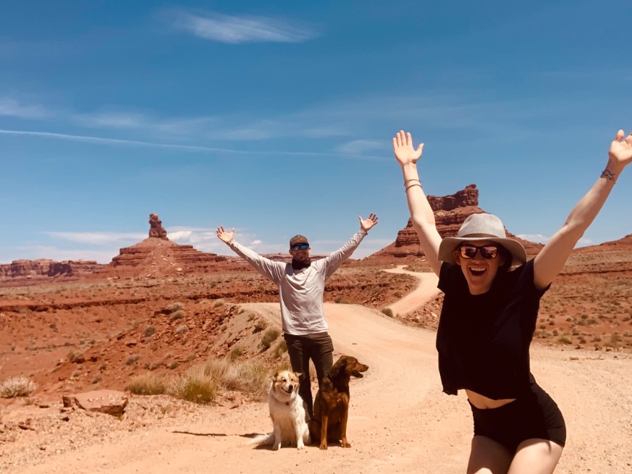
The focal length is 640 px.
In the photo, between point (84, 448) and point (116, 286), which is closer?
point (84, 448)

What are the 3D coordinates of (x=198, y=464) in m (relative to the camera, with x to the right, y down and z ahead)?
(-1.30, 2.53, 7.14)

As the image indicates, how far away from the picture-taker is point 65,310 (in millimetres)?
45598

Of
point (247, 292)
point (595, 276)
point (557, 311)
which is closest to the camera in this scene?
point (557, 311)

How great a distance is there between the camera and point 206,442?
328 inches

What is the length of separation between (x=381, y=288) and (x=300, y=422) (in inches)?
1305

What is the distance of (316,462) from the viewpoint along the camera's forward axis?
6.99 meters

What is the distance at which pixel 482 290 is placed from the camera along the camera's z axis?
10.1ft

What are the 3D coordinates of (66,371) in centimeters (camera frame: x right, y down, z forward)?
(-993, 541, 2615)

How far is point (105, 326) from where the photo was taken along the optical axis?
43.8 meters

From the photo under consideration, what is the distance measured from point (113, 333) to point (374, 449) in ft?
120

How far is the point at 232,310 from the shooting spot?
2568 centimetres

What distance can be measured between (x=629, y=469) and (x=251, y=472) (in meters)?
3.95

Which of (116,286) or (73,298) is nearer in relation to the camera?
(73,298)

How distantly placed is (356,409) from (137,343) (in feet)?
61.0

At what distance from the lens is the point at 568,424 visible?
854 cm

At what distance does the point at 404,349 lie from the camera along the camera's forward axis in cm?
1897

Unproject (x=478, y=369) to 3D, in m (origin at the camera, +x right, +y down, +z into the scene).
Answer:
(0.77, 0.63, 2.97)

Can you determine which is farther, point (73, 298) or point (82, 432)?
point (73, 298)

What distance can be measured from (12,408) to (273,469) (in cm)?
559

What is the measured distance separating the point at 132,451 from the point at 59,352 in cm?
2937

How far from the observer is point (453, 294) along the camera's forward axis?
3.18m

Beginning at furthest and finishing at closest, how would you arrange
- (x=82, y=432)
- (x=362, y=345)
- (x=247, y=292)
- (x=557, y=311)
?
(x=247, y=292) > (x=557, y=311) > (x=362, y=345) > (x=82, y=432)
